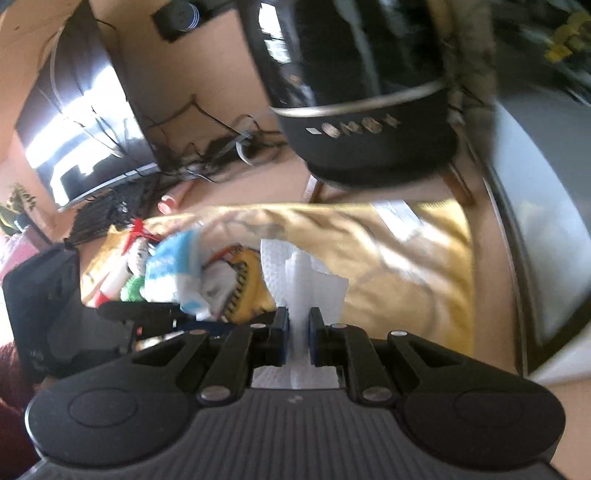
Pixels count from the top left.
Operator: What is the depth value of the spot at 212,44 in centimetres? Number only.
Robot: 38.6
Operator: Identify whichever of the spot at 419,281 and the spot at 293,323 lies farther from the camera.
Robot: spot at 419,281
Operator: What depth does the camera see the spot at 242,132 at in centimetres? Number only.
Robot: 44.0
